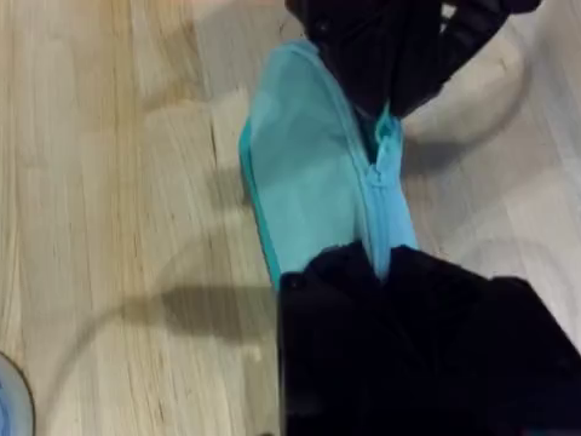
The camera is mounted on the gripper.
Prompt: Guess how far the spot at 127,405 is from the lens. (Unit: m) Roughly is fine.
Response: Roughly 0.26 meters

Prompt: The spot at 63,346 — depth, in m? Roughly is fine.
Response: Roughly 0.27 meters

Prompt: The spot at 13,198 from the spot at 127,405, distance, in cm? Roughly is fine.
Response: Roughly 16 centimeters

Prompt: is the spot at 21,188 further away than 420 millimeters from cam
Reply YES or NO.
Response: NO

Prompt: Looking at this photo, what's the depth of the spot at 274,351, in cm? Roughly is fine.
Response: Roughly 27 centimeters

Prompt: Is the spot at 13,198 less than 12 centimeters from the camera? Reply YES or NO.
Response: NO

